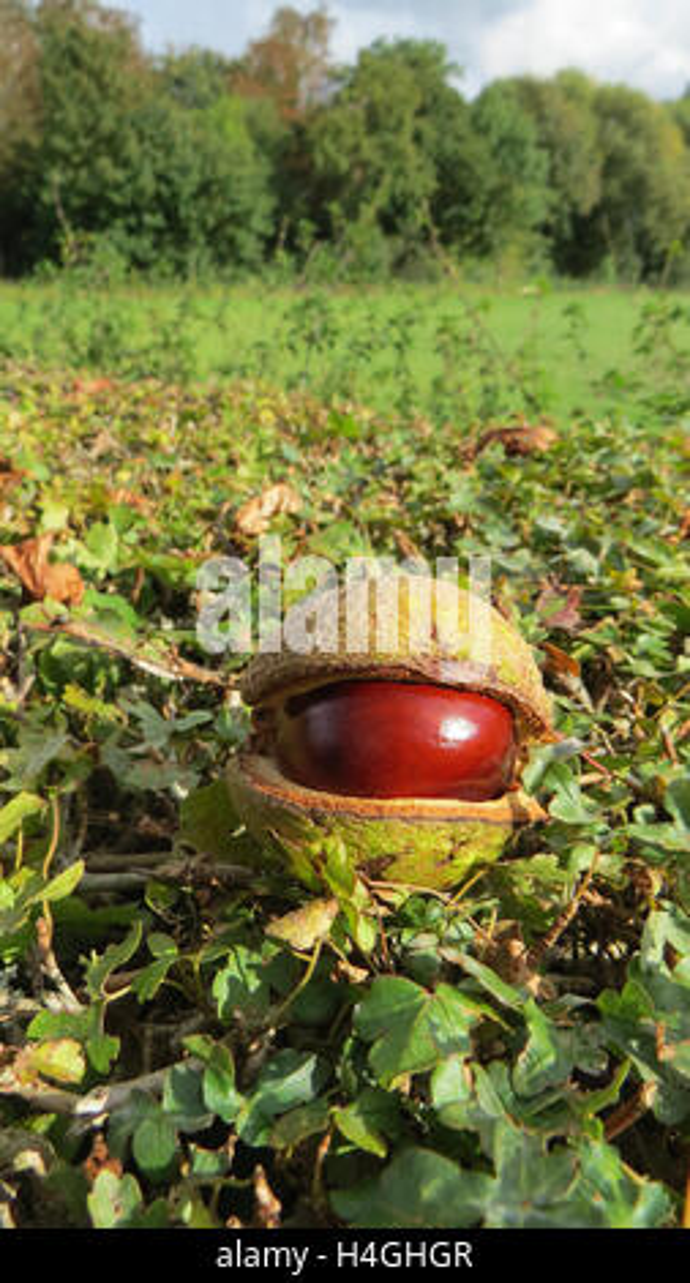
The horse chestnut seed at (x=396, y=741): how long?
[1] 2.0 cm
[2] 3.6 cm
[2]
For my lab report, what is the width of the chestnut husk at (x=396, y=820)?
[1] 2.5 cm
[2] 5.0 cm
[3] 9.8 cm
[2]
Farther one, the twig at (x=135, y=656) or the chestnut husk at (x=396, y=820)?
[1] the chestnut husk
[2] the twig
[2]
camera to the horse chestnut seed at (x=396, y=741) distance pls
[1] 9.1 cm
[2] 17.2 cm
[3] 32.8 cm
[2]
